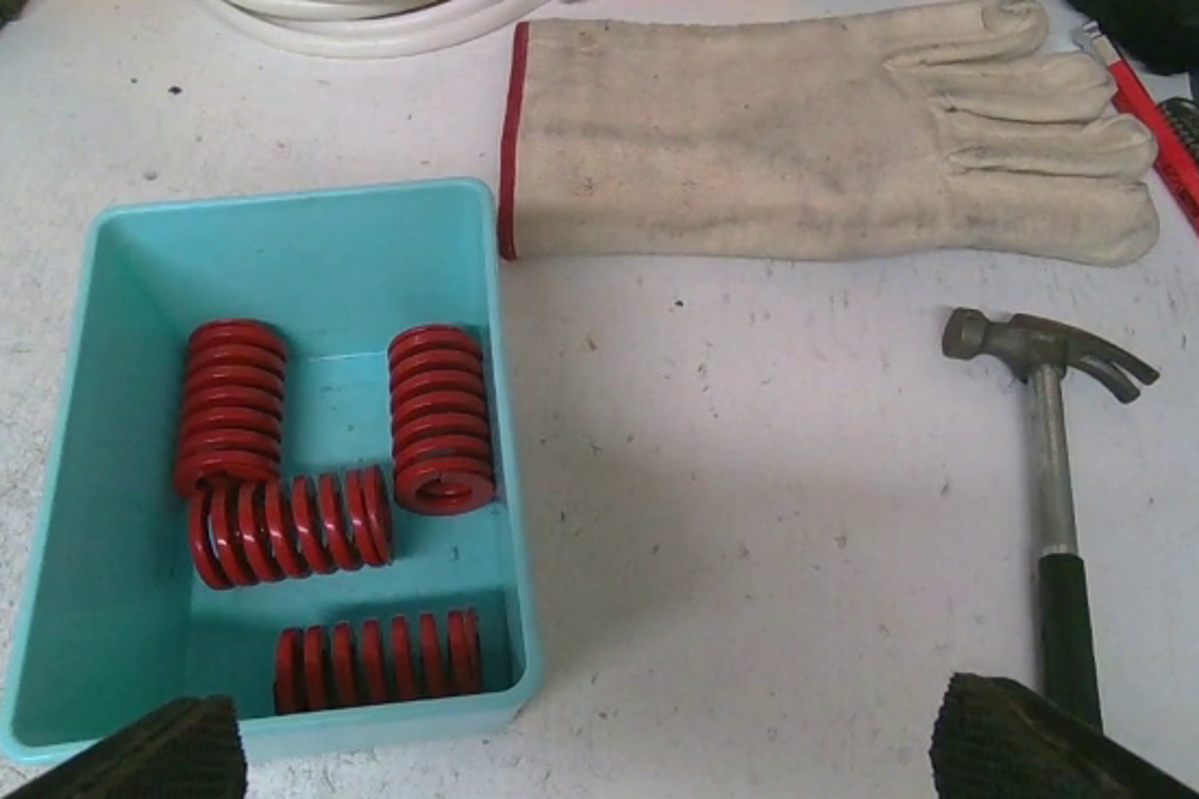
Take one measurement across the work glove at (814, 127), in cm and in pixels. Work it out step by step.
Physical size ≈ 24.5 cm
Edges: (506, 123), (1148, 132)
Size in pixels = √((1148 - 506)² + (132 - 123)²) = 642 px
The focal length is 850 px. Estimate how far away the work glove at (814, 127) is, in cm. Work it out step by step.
Depth = focal length × physical size / size in pixels = 850 × 24.5 / 642 = 32.4 cm
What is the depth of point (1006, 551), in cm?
26.1
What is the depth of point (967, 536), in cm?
26.3
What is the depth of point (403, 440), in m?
0.245
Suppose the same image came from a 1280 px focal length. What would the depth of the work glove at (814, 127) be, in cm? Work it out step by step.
Depth = focal length × physical size / size in pixels = 1280 × 24.5 / 642 = 48.8 cm
